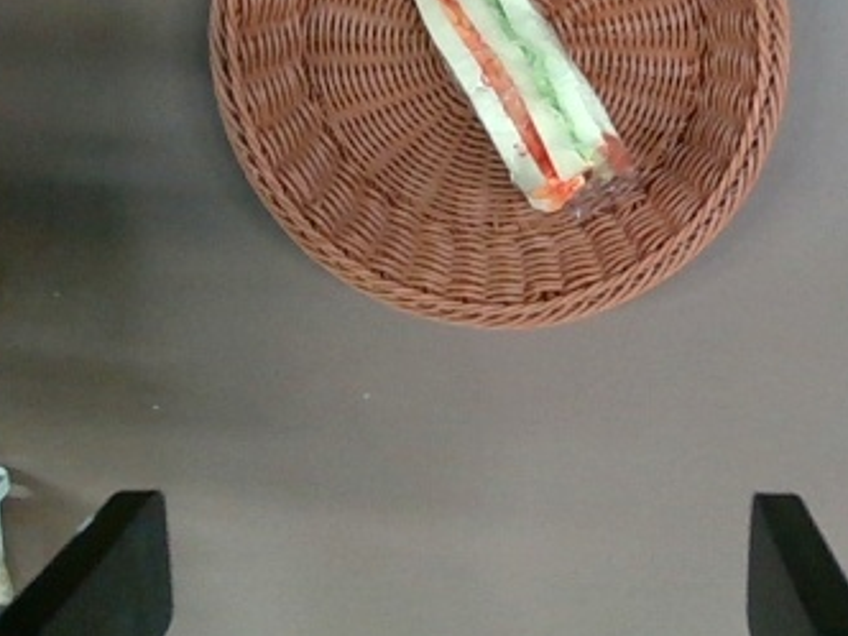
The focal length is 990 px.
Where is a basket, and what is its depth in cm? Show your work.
Location: (307, 154)
Edge pixels: (210, 39), (790, 39)
Apparent size = 790 − 210 = 580 px
Real size ≈ 29.3 cm
Distance = focal length × real size ÷ apparent size = 990 × 29.3 ÷ 580 = 50.0 cm
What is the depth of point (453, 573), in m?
0.657
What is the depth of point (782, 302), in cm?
59.3
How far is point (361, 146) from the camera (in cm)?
55.9
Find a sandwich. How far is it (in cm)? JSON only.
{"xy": [522, 72], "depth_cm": 46.5}
